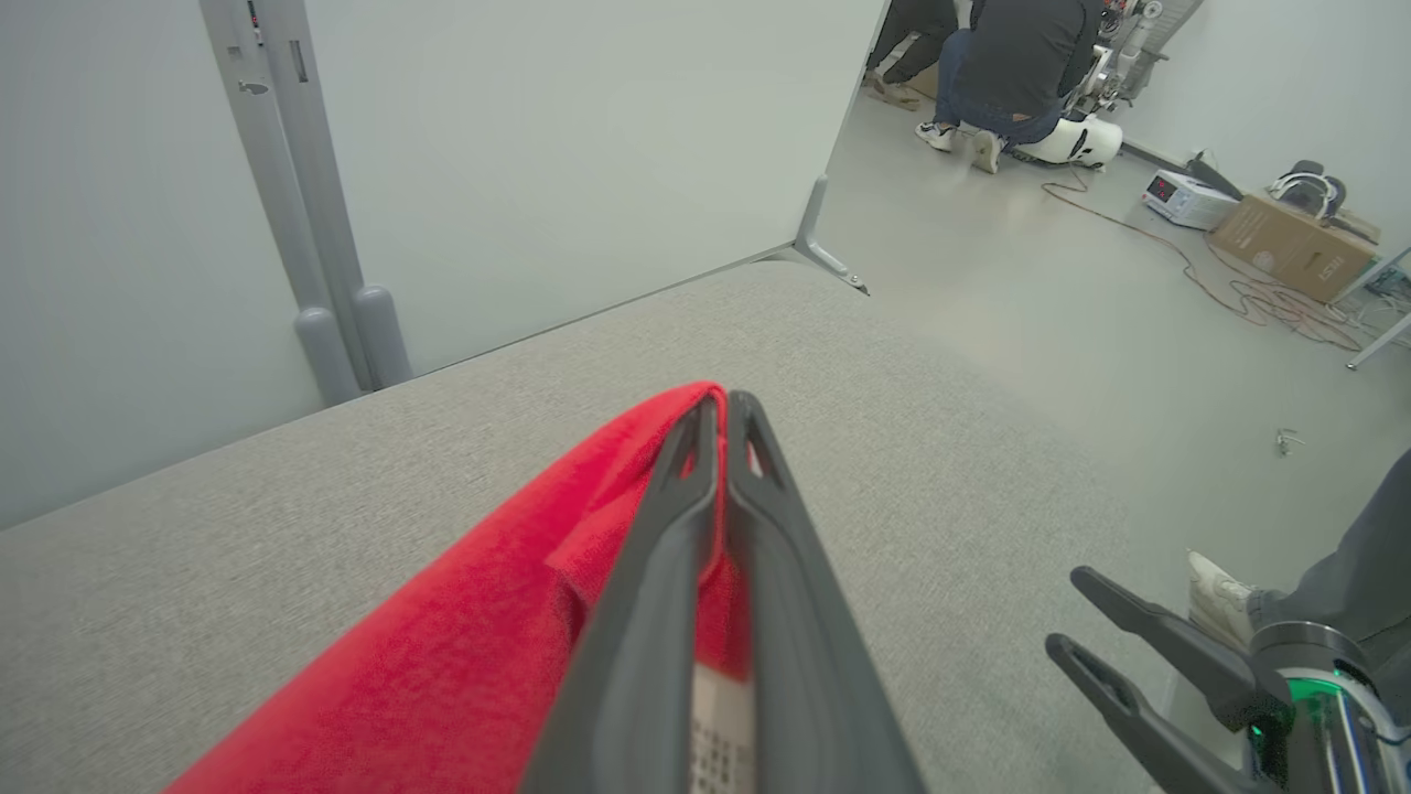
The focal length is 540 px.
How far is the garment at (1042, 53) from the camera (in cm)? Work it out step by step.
Physical size ≈ 48.5 cm
Edges: (972, 40), (1089, 63)
Apparent size = √((1089 − 972)² + (63 − 40)²) = 119 px
Depth = focal length × physical size ÷ apparent size = 540 × 48.5 ÷ 119 = 220.1 cm
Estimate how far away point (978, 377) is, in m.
0.535
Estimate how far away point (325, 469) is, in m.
0.312
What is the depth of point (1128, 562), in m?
0.403
